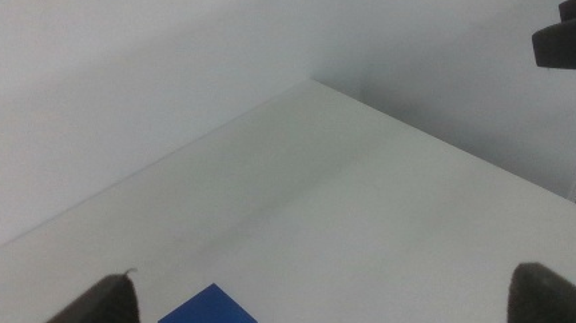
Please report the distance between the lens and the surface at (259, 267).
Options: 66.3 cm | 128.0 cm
66.3 cm
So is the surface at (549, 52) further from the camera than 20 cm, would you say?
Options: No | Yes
Yes
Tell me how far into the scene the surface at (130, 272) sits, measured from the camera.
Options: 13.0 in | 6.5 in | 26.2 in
26.2 in
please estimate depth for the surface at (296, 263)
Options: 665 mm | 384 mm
665 mm
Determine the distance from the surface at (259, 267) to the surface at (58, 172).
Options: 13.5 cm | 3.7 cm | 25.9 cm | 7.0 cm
25.9 cm
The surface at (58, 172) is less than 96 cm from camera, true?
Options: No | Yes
Yes
